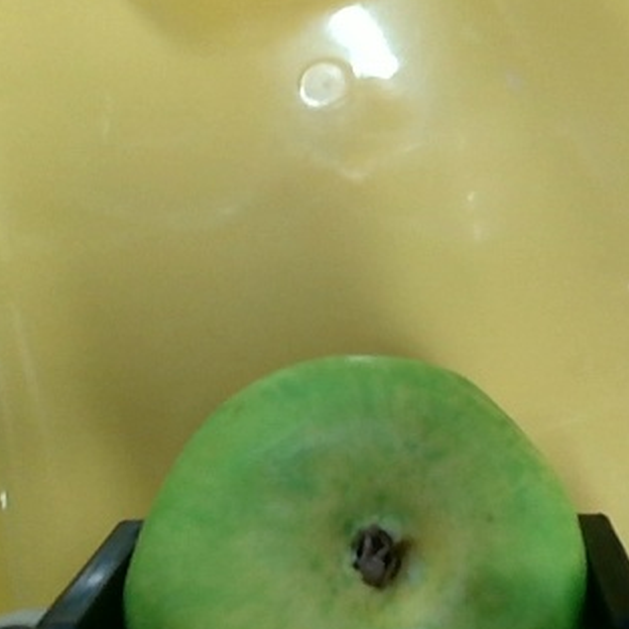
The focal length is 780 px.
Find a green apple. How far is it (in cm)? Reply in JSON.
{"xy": [357, 569], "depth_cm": 11.0}
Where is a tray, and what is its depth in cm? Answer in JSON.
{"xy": [559, 115], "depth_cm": 21.5}
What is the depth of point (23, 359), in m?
0.200
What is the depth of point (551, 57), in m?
0.222
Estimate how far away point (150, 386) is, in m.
0.195
